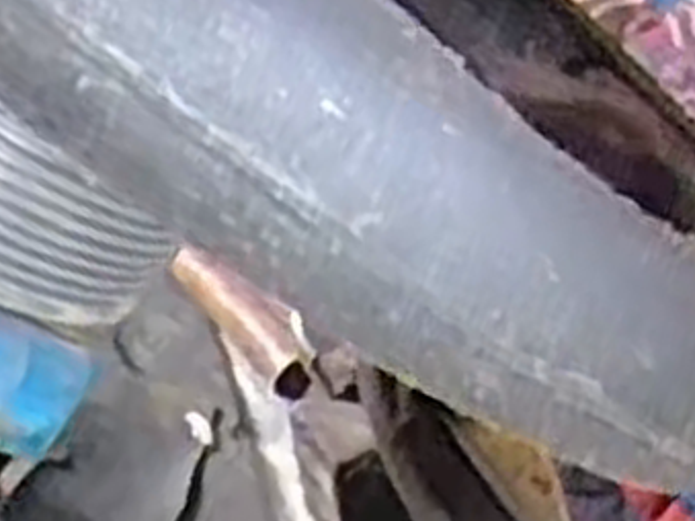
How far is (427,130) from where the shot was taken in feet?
0.68

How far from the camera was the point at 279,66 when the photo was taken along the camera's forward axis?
7.69 inches

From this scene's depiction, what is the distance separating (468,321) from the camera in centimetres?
21.4

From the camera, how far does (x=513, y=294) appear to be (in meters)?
0.21

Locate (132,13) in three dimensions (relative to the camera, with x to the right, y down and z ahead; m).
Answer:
(-0.023, -0.027, 0.189)

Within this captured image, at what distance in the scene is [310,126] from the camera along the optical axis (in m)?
0.20

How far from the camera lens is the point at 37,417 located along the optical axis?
1.154 feet

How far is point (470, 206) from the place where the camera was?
0.21 metres

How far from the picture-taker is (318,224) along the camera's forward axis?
0.20m

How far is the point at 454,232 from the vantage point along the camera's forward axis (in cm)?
21.0

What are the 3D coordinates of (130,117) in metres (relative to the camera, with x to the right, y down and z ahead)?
(-0.024, -0.016, 0.194)
